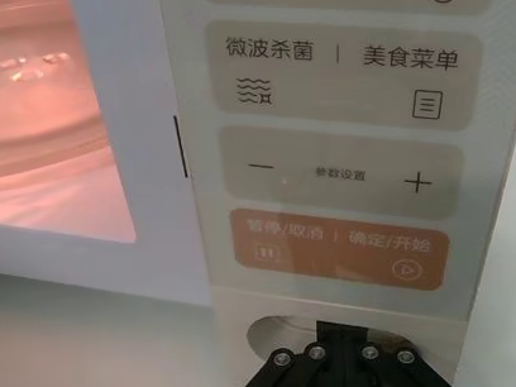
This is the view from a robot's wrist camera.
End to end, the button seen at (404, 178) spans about 0.058 meters.
